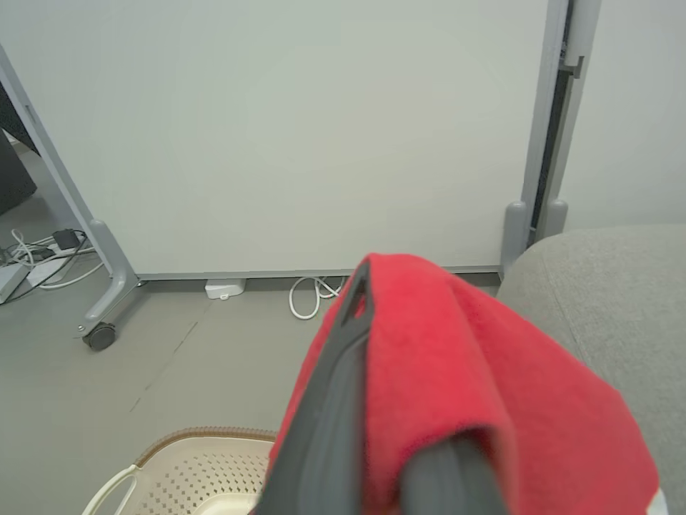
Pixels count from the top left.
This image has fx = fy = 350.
<question>What's the front-to-back distance from the point at x=661, y=312 to the point at x=321, y=292, relative to the camera?</question>
<answer>about 25.3 in</answer>
<question>Roughly how far is the castered panel leg @ x=104, y=315 from the point at x=386, y=59 in the actual scene?</question>
<answer>about 33.0 in</answer>
<question>How far is the point at x=624, y=364 to the point at x=661, y=312?</question>
<answer>about 2.6 in</answer>
<question>Verify: the point at x=386, y=59 has smaller depth from the camera than the point at x=8, y=360.</question>
<answer>yep</answer>
<question>Please determine how far apart the point at x=404, y=146 and the point at x=8, y=360 are.</question>
<answer>about 41.0 in</answer>
<question>The point at x=16, y=71 is how far from the camera?</question>
<answer>about 27.3 in</answer>
<question>how far away is the castered panel leg @ x=104, y=315 from the camera in this shot</question>
<answer>about 34.3 in</answer>
